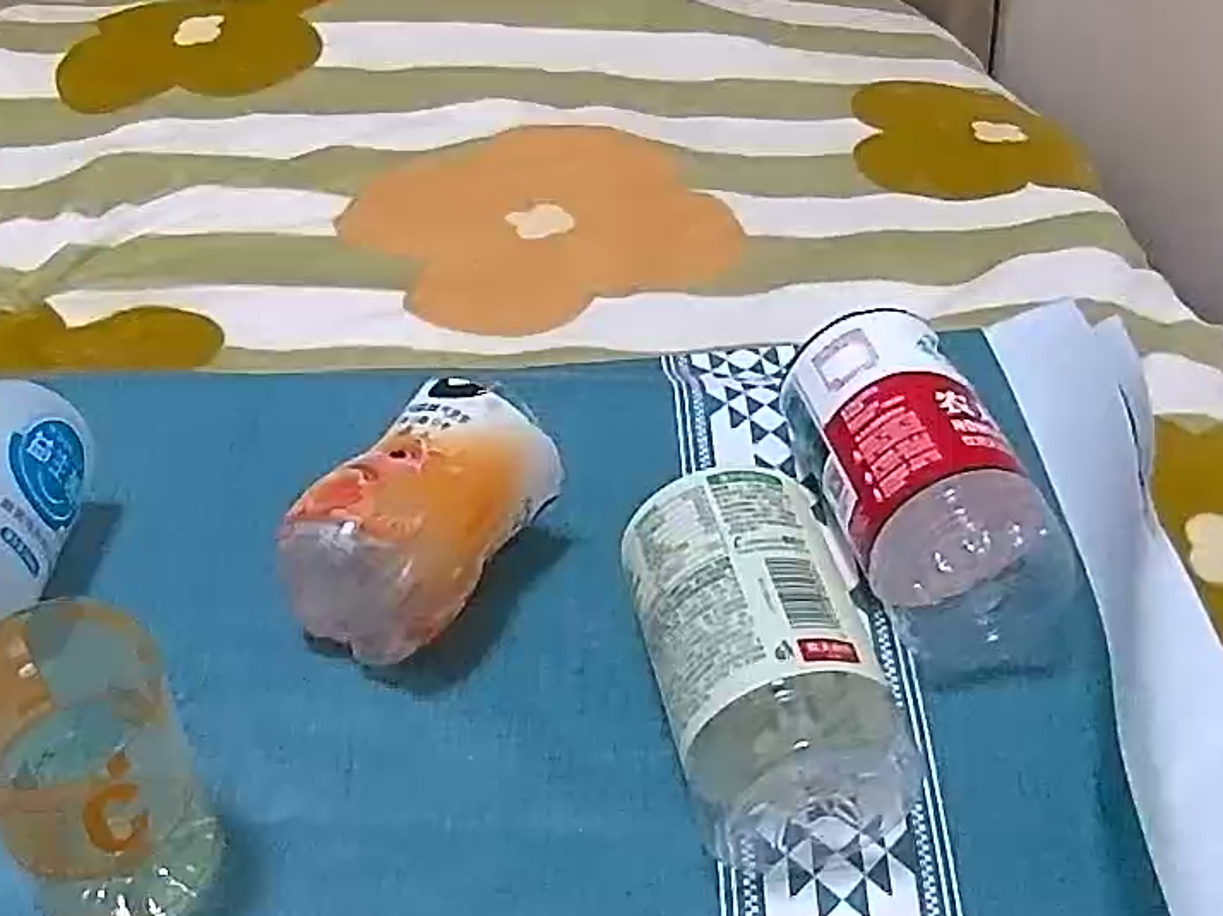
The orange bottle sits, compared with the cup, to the right in the photo.
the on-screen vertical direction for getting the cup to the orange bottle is up
